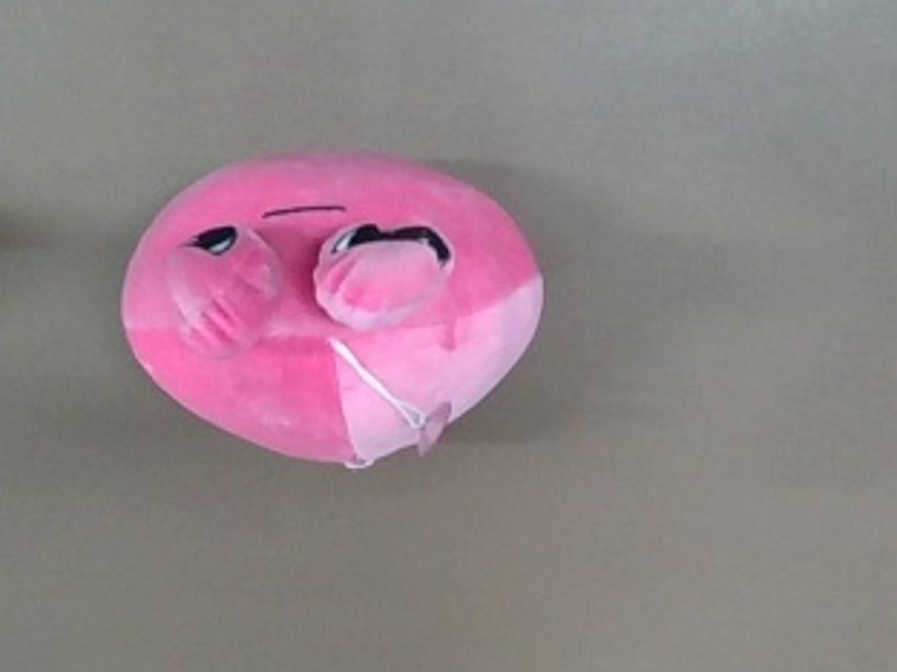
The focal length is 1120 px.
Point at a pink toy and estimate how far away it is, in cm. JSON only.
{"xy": [326, 302], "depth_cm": 41.3}
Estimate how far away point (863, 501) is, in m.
0.63
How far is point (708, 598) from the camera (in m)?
0.64
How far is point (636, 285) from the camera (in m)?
0.60
